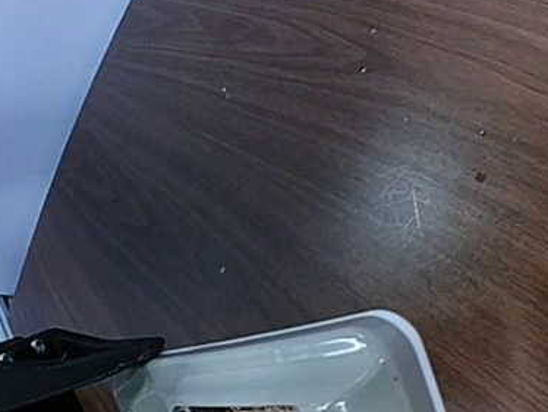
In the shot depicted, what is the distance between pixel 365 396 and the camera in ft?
0.304

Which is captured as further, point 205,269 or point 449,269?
point 205,269

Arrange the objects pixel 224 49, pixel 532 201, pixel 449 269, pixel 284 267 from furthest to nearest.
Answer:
1. pixel 224 49
2. pixel 284 267
3. pixel 449 269
4. pixel 532 201

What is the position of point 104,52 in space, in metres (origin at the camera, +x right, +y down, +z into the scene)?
(-0.234, -0.216, 0.644)

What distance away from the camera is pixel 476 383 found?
226 mm

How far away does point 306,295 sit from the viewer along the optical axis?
308mm

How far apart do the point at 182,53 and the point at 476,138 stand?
0.313 m

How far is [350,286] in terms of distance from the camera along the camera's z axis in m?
0.289

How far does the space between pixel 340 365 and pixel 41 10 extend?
2.080 feet

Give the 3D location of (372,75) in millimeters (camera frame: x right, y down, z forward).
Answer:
(64, -85, 313)

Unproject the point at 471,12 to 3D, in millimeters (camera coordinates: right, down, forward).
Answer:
(121, -118, 273)

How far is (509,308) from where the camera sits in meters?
0.225

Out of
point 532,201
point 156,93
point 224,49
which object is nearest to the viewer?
point 532,201

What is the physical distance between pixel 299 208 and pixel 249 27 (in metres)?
0.179

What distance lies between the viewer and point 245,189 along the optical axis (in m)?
0.367

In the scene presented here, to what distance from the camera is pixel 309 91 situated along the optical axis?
0.347 metres

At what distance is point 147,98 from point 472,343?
39.2cm

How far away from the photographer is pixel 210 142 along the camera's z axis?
1.338ft

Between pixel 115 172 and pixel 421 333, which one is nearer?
pixel 421 333

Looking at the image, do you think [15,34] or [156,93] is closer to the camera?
[156,93]

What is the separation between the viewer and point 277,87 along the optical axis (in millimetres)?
368

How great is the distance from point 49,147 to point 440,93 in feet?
1.811

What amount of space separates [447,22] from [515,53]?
0.051 metres
